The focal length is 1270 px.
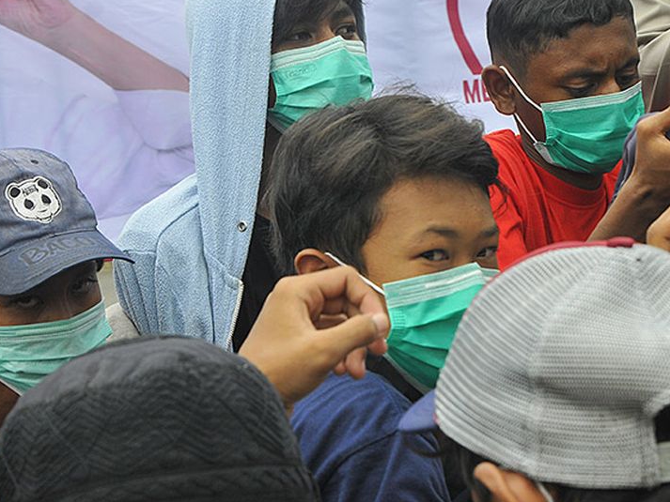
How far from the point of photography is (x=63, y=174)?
10.8ft

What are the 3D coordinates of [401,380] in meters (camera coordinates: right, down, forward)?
(0.15, 0.28, 2.79)

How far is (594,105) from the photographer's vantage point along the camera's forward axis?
3.42 meters

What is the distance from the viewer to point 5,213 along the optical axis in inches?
121

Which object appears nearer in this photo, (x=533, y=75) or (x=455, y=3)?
(x=533, y=75)

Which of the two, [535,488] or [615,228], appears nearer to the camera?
[535,488]

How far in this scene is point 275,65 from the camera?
3.50 m

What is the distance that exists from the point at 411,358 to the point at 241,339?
768mm

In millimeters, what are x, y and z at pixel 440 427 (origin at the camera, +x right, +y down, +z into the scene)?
(140, 234, 1691)

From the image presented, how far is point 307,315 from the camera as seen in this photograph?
6.99 feet

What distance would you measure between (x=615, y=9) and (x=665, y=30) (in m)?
0.52

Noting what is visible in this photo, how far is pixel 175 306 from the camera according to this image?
11.0ft

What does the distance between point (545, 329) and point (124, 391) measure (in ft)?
1.64

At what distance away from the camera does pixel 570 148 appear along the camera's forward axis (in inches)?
137

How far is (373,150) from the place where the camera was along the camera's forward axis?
106 inches

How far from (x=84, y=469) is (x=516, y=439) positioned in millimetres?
514

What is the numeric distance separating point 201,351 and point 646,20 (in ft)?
9.25

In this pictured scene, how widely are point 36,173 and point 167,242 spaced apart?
411 millimetres

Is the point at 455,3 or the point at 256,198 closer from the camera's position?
the point at 256,198

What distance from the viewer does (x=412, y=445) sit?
6.77 ft

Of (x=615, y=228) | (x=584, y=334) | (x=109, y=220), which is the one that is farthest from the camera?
(x=109, y=220)

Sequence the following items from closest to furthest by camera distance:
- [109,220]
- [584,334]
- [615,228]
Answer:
[584,334]
[615,228]
[109,220]

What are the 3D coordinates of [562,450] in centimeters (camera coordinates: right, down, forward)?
(27, 24, 151)
